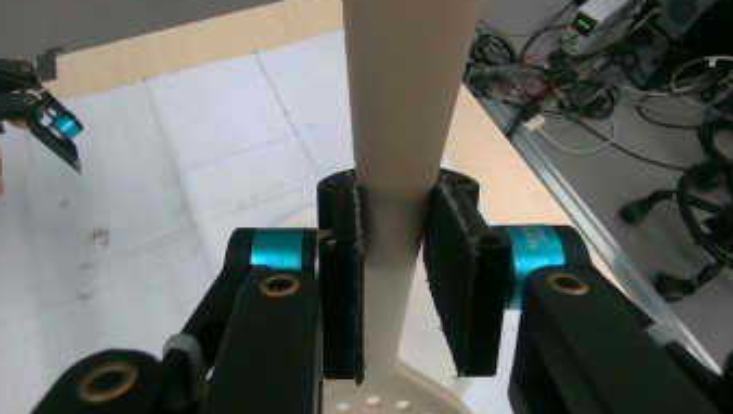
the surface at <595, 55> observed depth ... 59.7 inches
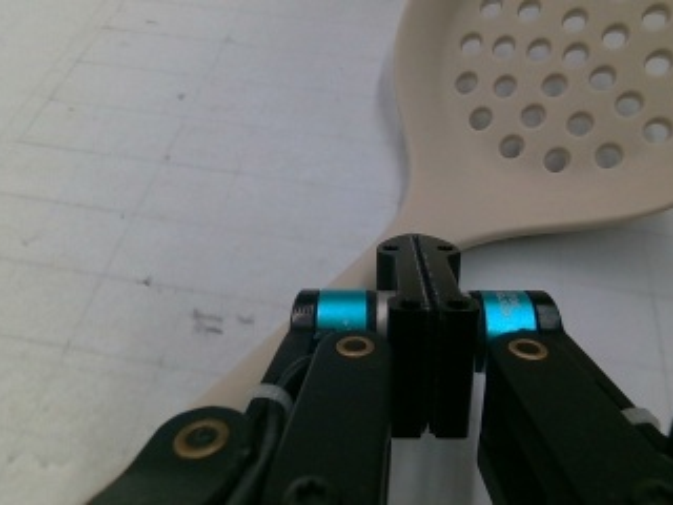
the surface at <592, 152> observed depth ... 4.2 inches
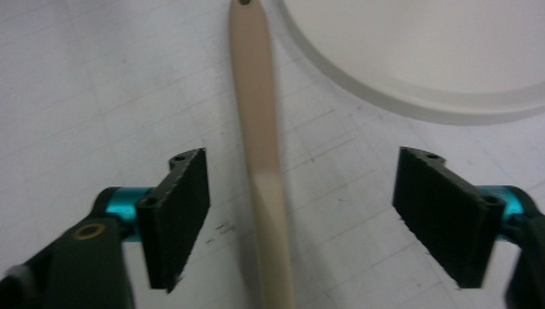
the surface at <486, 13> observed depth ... 6.2 inches
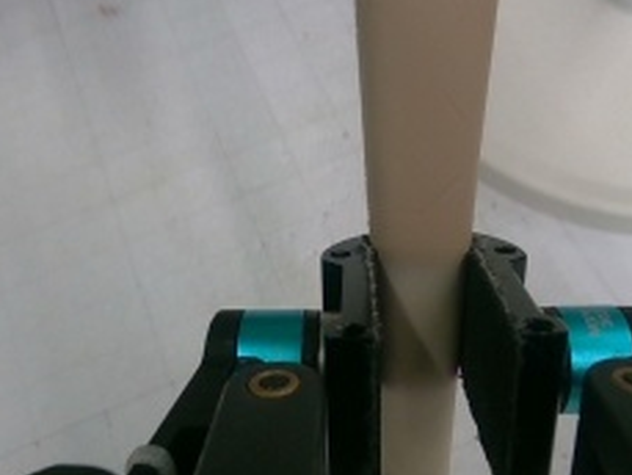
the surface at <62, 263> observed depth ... 9.1 inches
